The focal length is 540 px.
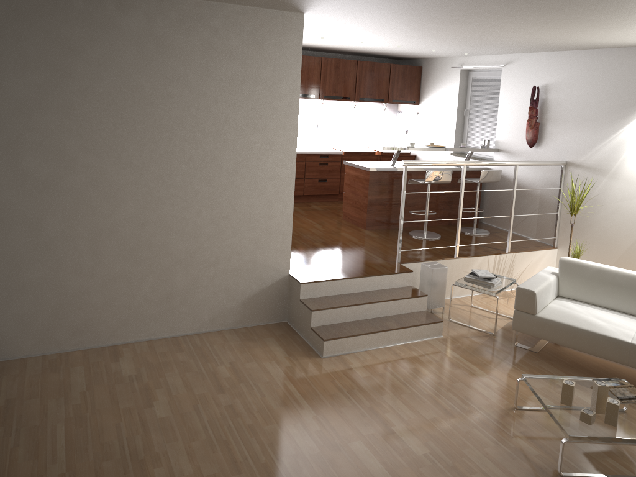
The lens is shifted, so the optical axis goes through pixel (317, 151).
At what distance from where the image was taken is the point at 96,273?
168 inches

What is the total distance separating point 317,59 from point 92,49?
14.6 feet

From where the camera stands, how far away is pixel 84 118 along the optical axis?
4092 millimetres

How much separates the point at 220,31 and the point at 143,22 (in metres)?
0.61

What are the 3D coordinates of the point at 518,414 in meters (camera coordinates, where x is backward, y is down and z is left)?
(-3.74, 1.81, -1.38)

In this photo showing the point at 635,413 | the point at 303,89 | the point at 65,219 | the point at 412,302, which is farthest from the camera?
the point at 303,89

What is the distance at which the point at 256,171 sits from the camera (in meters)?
4.74

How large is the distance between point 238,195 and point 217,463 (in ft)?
7.00

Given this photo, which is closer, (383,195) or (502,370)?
(502,370)

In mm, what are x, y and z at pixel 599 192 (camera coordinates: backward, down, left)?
(-6050, 453, -3133)

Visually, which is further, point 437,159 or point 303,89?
point 437,159

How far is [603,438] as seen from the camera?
10.2 ft

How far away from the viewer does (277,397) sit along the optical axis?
3.77m

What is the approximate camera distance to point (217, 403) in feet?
12.0

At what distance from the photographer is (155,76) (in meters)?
4.28

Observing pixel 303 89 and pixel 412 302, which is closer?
pixel 412 302

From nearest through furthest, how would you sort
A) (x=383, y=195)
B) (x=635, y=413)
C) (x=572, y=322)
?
1. (x=635, y=413)
2. (x=572, y=322)
3. (x=383, y=195)

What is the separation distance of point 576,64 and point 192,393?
5.37 metres

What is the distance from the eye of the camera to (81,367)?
13.1 ft

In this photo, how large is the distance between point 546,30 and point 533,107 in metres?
2.06

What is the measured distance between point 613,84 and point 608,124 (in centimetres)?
44

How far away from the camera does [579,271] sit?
16.2ft

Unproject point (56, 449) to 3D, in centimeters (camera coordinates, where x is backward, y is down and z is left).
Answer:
(-310, 170, 149)
